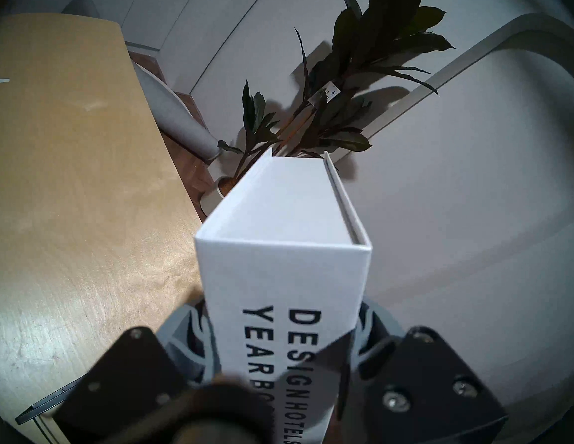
Depth-wise, how much farther is point (265, 10) than point (53, 325) in m? Format: JSON
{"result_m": 1.18}
distance from camera to point (334, 159) in m? Format: JSON
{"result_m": 1.32}
depth from camera for point (121, 81)
(in m) Format: JSON
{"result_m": 0.54}
Work out how far point (334, 159) is from point (121, 81). (in m) Format: JSON
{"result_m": 1.04}
Depth of point (155, 9) from the viewer in m? Format: JSON
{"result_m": 1.48}
How far away does point (446, 216) sit from the point where this was shot in m? Format: JSON
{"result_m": 1.12}
How far is point (371, 170) from me, looking through this camera in m? Format: JSON
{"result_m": 1.29}
